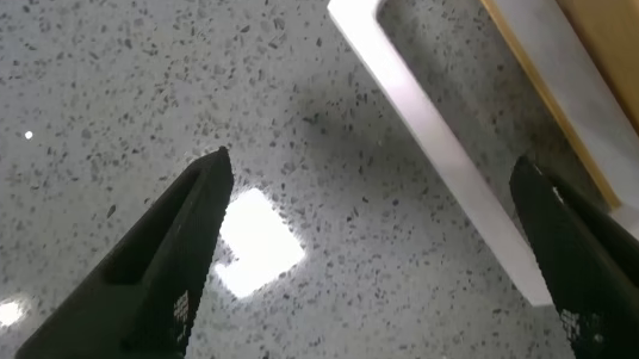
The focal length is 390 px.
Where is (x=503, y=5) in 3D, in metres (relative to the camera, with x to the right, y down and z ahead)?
(0.066, -0.062, 0.135)

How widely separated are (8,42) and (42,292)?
124mm

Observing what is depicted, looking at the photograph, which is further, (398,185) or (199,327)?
(199,327)

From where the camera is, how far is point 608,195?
0.158 metres

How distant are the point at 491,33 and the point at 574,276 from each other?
117 millimetres

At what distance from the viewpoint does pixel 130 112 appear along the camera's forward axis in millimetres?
187

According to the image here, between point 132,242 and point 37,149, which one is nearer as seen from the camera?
point 132,242

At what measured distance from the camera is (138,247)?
0.089m

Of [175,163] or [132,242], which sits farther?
[175,163]

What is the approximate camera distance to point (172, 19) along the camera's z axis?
0.178 m

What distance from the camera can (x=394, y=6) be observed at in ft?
0.551

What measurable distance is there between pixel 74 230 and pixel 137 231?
5.39 inches

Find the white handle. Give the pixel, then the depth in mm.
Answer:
(441,144), 134 mm

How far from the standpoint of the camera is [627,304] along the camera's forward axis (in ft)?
0.231

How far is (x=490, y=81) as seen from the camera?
169 mm

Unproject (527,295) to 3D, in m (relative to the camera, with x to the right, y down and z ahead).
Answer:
(0.079, 0.044, 0.140)

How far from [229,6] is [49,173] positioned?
4.73 inches

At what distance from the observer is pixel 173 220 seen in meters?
0.098
